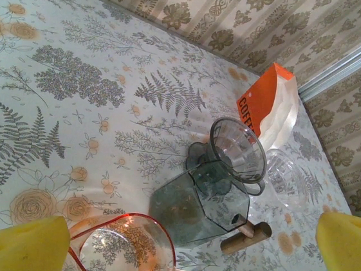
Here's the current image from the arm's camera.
Prompt: Camera distance of the bag near column 272, row 108?
Response: about 468 millimeters

Prompt: Tell me how far into the scene the pink pitcher near column 124, row 250 sits, measured from the camera.
Response: about 284 millimeters

Prompt: What's the distance to the grey cup near column 198, row 204 from the camera position?
Response: about 254 millimeters

Prompt: How much is the distance from the grey cup near column 198, row 204 to the bag near column 272, row 108?
Response: about 291 millimeters

Prompt: Estimate depth: the spot at pixel column 46, row 45.
Response: about 351 millimeters

Prompt: what's the real distance the spot at pixel column 135, row 118 to the pink pitcher near column 124, row 250
Response: about 184 millimeters

